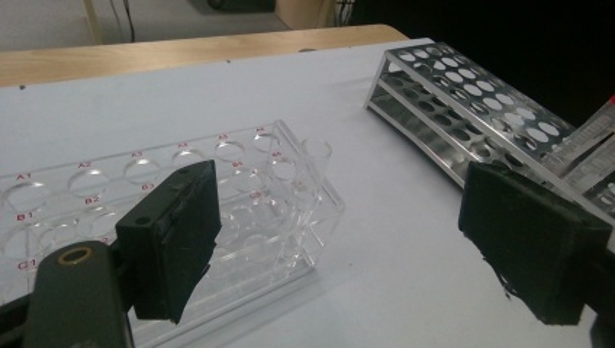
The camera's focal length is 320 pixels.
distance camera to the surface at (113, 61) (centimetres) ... 37.1
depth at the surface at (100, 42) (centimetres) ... 137.3
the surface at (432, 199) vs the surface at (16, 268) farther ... surface at (432, 199)
